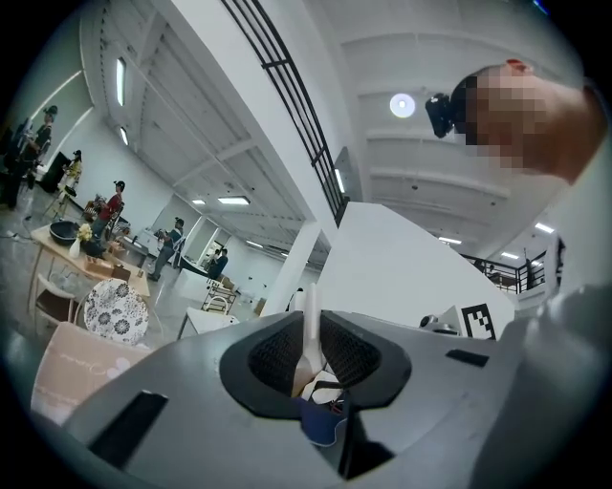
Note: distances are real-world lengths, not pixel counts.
Between the point at [198, 298] and the point at [417, 218], the distance is 8.89m.
Looking at the point at [329, 137] and the point at [424, 162], the one further back is the point at [424, 162].
The point at [198, 298] and the point at [257, 148] differ in depth, and the closer of them is the point at [257, 148].
In this photo, of the point at [443, 252] and the point at [362, 212], the more distant one is the point at [362, 212].
